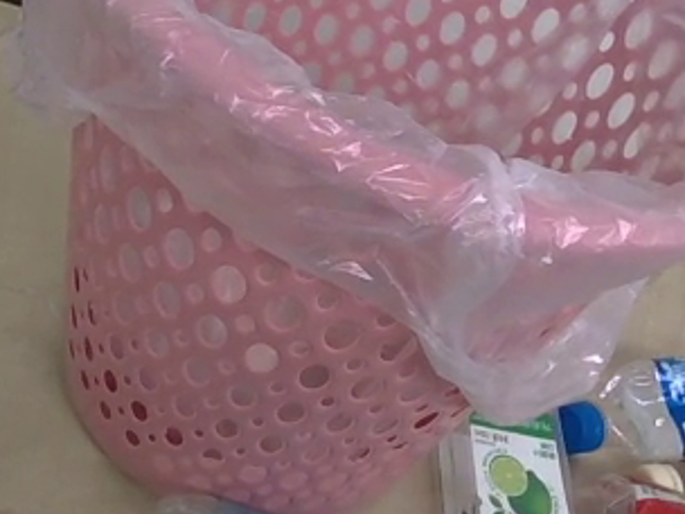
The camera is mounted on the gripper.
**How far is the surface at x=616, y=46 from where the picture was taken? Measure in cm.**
39.7

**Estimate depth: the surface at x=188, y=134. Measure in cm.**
22.9

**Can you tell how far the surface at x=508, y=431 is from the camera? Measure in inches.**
18.2

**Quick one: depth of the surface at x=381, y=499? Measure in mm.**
454

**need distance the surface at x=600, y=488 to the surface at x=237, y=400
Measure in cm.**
21.9

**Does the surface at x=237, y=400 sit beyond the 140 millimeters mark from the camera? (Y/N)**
Y

